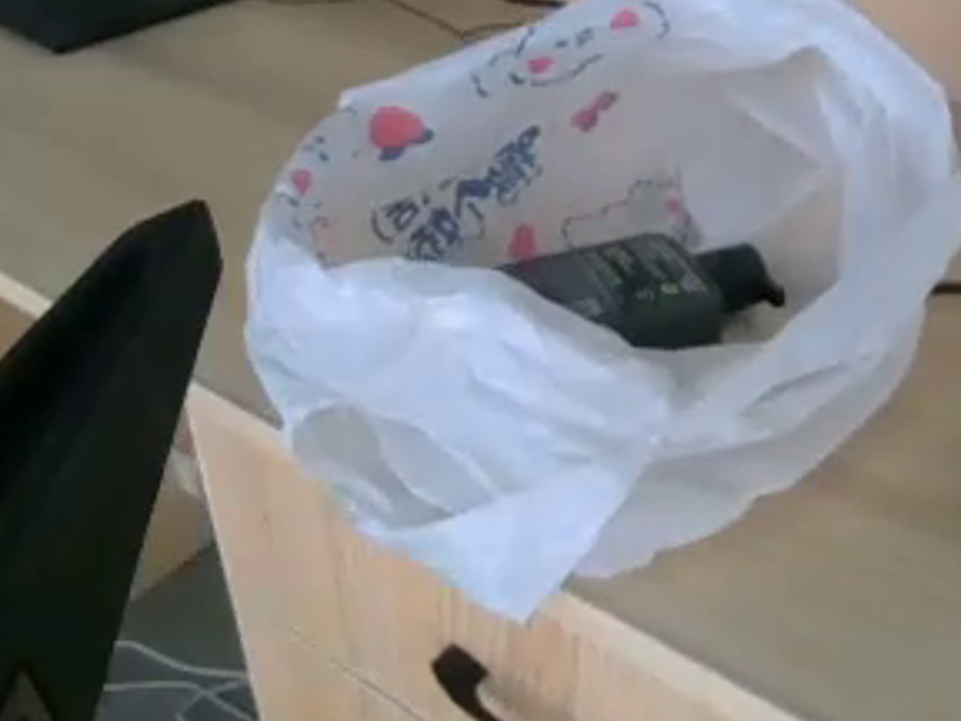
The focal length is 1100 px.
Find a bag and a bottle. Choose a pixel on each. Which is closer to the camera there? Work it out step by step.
Bag: at (709, 111), depth ≈ 51.9 cm
Bottle: at (662, 295), depth ≈ 45.7 cm
Compare the depths: 45.7 < 51.9
Closer to the camera: bottle
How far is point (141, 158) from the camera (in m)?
0.647
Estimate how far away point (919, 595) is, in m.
0.367
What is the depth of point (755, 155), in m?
0.526
